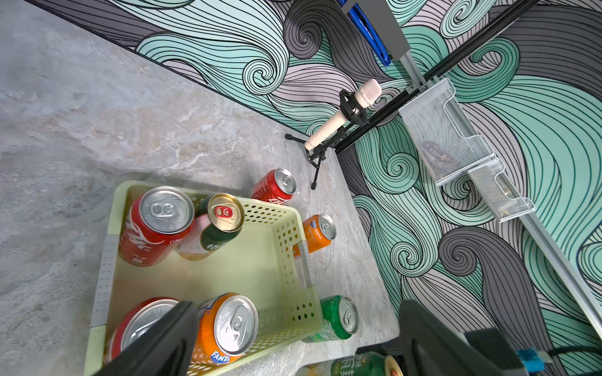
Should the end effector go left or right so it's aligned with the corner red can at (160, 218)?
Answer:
Left, no doubt.
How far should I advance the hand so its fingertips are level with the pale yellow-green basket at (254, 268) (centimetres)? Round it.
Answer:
Roughly 23 centimetres.
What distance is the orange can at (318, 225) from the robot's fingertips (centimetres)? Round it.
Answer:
About 32 centimetres from the orange can at (318, 225).
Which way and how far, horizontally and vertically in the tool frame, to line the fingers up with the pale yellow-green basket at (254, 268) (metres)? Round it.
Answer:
It's 0.08 metres to the left and 0.22 metres down in the gripper's frame.
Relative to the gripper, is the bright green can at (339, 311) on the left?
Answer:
no
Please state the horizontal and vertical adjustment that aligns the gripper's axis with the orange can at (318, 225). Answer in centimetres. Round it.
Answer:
To center the orange can at (318, 225) on the tool axis, the gripper moves 4 centimetres to the right and 16 centimetres down.
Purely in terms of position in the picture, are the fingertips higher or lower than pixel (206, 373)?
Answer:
In the picture, the fingertips appear higher than pixel (206, 373).
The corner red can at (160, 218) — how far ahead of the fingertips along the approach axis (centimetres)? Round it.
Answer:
Looks like 13 centimetres.
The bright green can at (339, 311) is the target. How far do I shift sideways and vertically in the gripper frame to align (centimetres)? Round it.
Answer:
To line the gripper up with the bright green can at (339, 311) in its own frame, it should move 7 centimetres to the right and 24 centimetres down.
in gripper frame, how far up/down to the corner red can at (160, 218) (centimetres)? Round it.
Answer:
The gripper's vertical error to the corner red can at (160, 218), expressed in its own frame, is 4 centimetres down.
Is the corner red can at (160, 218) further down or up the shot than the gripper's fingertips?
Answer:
In the shot, the corner red can at (160, 218) appears further up.
